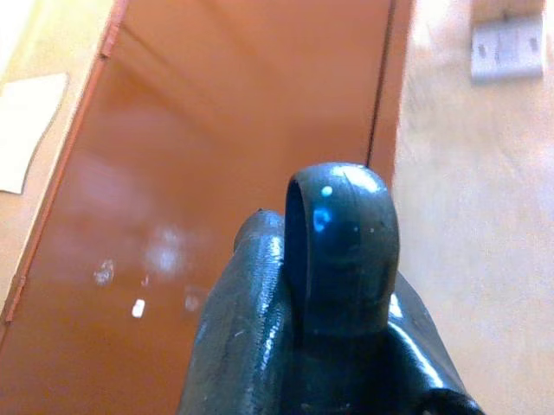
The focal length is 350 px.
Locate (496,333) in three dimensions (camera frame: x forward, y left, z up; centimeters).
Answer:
(44.6, -27.6, -16.4)

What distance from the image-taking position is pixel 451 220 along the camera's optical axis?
1.659ft

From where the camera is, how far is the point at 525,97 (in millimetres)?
508

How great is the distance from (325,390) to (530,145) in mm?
561

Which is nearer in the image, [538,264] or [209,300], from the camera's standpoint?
[209,300]

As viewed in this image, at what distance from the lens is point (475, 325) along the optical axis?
18.00 inches

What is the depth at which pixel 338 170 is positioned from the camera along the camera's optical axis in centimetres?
6.4

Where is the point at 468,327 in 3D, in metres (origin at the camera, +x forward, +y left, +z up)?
(0.460, -0.249, -0.161)

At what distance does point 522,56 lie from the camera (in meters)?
0.523

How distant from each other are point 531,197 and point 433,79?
242mm

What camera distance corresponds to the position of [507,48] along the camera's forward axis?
21.04 inches

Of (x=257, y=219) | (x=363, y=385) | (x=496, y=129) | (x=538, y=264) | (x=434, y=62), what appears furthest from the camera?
(x=434, y=62)

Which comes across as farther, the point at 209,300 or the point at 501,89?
the point at 501,89

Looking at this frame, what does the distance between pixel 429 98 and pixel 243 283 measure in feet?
1.987

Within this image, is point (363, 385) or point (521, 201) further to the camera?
point (521, 201)

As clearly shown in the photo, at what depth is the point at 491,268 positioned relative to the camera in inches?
18.37

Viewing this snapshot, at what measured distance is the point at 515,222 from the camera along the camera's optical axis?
47.1 cm

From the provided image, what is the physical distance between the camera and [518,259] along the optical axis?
0.456 meters

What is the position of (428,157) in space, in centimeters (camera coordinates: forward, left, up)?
(54.9, -23.4, 7.2)

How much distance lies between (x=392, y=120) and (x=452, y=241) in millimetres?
205

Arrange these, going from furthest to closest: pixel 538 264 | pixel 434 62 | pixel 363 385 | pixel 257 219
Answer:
pixel 434 62 > pixel 538 264 > pixel 257 219 > pixel 363 385

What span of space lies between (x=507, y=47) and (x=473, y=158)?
0.183 metres

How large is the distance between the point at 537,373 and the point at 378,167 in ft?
1.057
